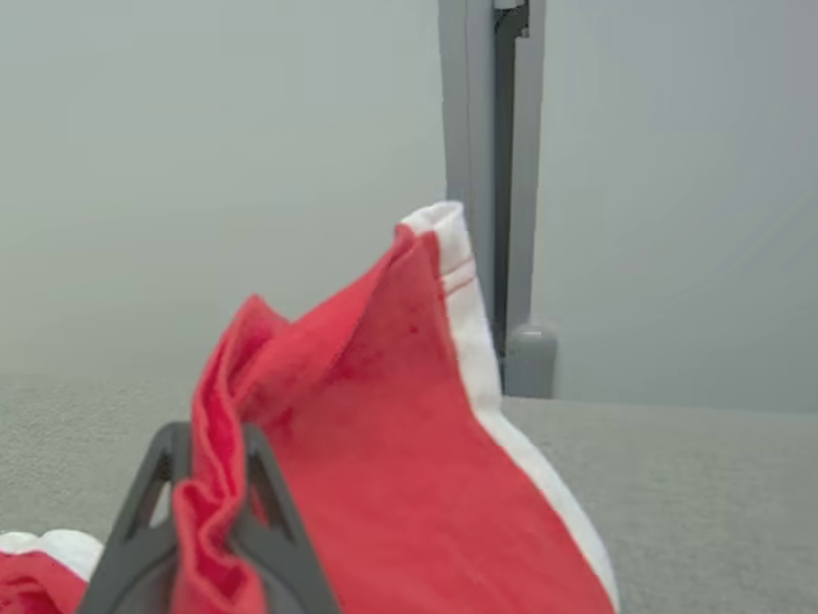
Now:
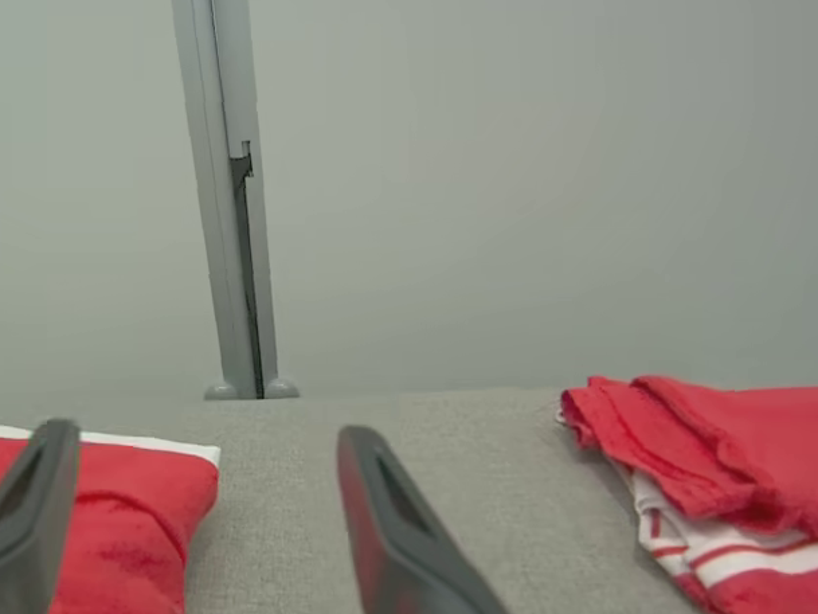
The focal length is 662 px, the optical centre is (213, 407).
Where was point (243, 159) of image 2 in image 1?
[516, 10]
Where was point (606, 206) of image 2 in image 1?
out of view
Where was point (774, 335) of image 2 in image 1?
out of view
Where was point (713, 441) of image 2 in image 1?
out of view
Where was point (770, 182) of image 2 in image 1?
out of view
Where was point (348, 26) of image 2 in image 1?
out of view
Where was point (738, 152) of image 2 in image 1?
out of view
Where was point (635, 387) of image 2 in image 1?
out of view
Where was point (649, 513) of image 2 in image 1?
out of view
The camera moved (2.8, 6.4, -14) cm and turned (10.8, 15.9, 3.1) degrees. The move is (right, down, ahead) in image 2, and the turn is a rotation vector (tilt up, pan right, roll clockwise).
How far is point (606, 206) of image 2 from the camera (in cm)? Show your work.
In image 1: out of view, so can't triangulate
Depth ≈ 62.2 cm
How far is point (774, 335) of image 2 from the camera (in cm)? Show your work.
In image 1: out of view, so can't triangulate
Depth ≈ 64.9 cm
